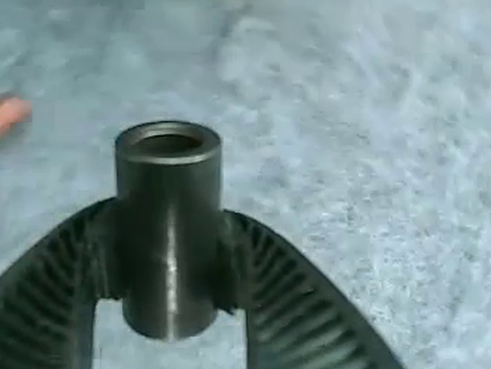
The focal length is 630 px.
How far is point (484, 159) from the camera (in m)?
0.189
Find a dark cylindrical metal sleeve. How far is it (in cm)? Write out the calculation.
Location: (169, 220)
Endpoints: (169, 121), (169, 340)
Span in the image = 340 - 121 = 219 px
Physical span ≈ 3.9 cm
Distance = focal length × physical span / span in the image = 630 × 3.9 / 219 = 11.2 cm
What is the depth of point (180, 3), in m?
0.185
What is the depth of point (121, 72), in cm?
18.3
